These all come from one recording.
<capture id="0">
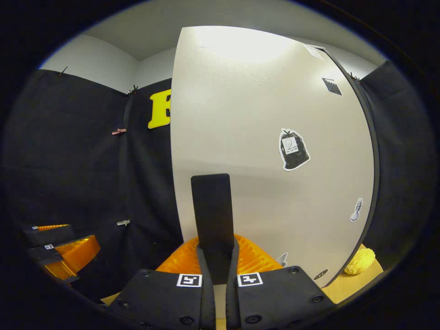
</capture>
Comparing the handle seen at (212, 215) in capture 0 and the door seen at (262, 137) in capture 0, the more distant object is the door.
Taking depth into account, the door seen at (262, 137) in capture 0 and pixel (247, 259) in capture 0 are five inches apart.
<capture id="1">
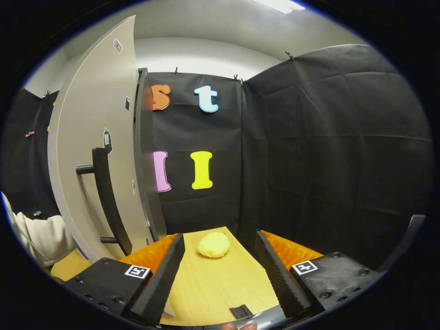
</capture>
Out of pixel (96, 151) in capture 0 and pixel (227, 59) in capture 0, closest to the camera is pixel (227, 59) in capture 0.
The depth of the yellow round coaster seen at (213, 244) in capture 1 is twenty-three inches.
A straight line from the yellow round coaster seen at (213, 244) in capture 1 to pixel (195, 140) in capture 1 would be thirty inches long.
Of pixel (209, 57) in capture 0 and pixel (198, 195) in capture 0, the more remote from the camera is pixel (209, 57) in capture 0.
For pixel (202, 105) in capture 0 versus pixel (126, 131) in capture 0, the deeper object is pixel (126, 131) in capture 0.
